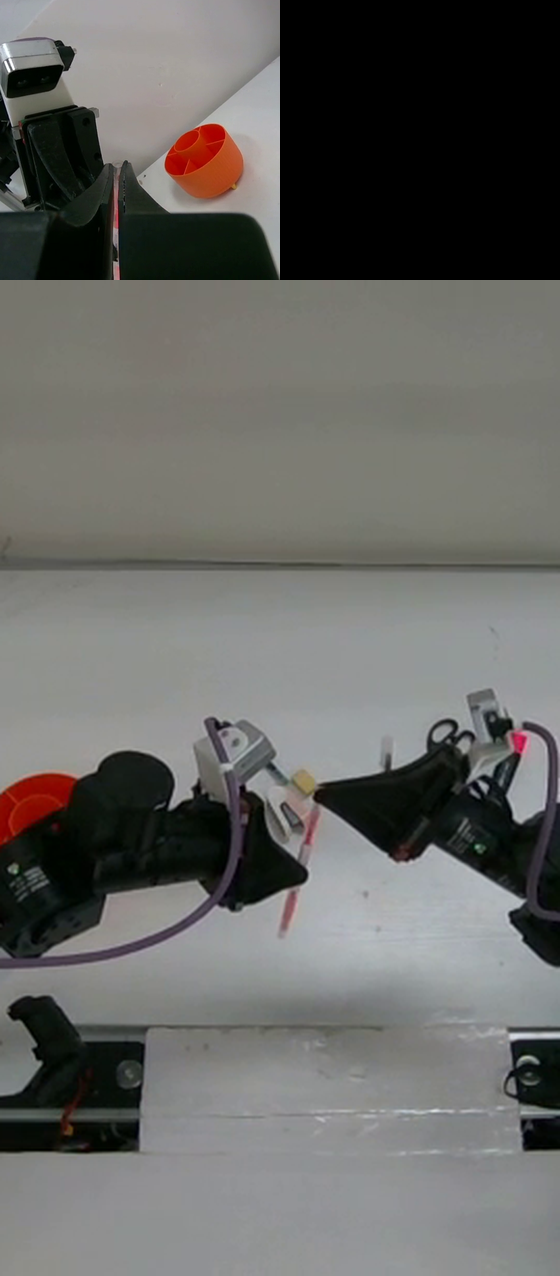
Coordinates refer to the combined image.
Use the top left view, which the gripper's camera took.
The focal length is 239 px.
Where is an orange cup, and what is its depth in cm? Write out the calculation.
Location: (211, 181)
Edges: (184, 133), (225, 192)
Span in the image = √((225 - 184)² + (192 - 133)²) = 72 px
Real span ≈ 14.4 cm
Depth = focal length × real span / span in the image = 239 × 14.4 / 72 = 47.8 cm
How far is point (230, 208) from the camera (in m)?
0.440
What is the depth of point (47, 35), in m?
0.669
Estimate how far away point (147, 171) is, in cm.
76.1
